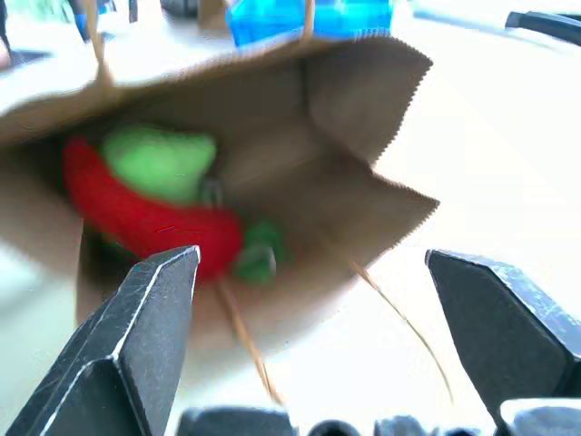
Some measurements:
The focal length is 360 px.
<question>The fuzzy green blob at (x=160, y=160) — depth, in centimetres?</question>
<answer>21.2 centimetres</answer>
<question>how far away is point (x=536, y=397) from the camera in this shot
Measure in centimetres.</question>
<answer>6.2 centimetres</answer>
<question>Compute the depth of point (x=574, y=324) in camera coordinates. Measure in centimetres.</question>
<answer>6.2 centimetres</answer>
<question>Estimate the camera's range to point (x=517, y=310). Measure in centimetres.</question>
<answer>6.7 centimetres</answer>
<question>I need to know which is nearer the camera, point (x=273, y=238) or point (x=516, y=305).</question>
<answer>point (x=516, y=305)</answer>
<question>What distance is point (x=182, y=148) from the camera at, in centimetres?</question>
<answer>22.1 centimetres</answer>
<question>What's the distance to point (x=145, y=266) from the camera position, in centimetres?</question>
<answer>7.9 centimetres</answer>
